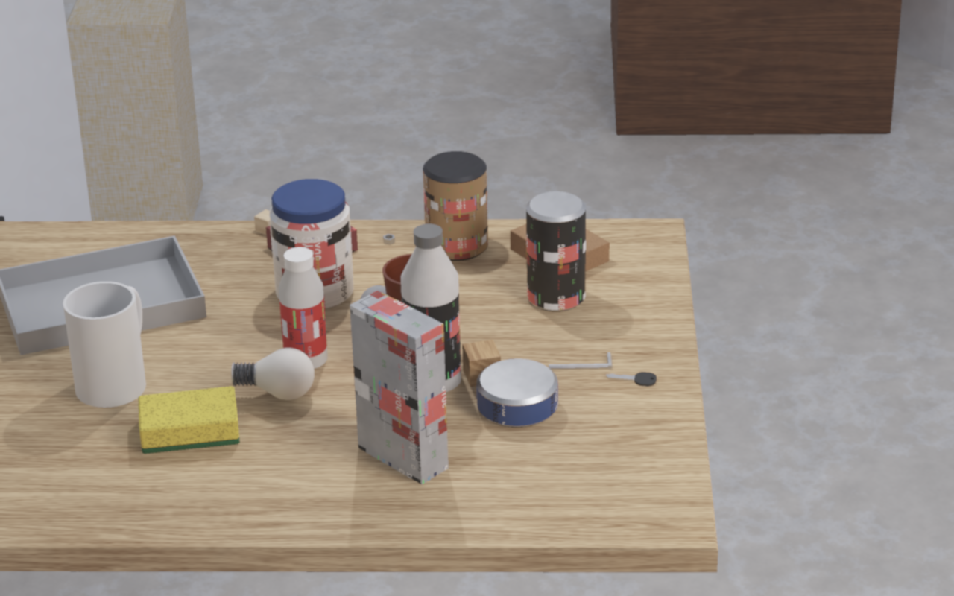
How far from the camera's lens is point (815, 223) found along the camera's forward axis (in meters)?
4.516

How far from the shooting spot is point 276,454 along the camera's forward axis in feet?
7.386

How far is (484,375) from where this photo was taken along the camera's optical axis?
230.4cm

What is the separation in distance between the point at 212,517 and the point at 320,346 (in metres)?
0.284

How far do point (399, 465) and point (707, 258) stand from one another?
7.453 ft

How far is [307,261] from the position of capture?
2.327 metres

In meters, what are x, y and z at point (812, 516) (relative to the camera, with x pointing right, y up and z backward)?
(0.559, -0.365, -3.681)

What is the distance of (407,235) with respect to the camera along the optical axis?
8.620ft

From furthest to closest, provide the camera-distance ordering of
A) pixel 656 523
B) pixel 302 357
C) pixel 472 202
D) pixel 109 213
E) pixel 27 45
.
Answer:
pixel 109 213
pixel 27 45
pixel 472 202
pixel 302 357
pixel 656 523

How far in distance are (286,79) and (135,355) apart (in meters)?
2.882

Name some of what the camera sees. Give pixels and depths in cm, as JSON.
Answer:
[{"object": "cube", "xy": [478, 358], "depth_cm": 233.2}, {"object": "can", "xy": [457, 202], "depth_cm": 252.7}]

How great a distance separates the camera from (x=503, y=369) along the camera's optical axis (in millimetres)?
2312

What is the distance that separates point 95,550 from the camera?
2.126 meters

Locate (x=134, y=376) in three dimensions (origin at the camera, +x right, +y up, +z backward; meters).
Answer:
(-0.362, -0.083, -2.329)

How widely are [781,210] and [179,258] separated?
7.332ft

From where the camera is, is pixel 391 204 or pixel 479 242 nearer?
pixel 479 242

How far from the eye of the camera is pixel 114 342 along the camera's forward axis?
2.292 m
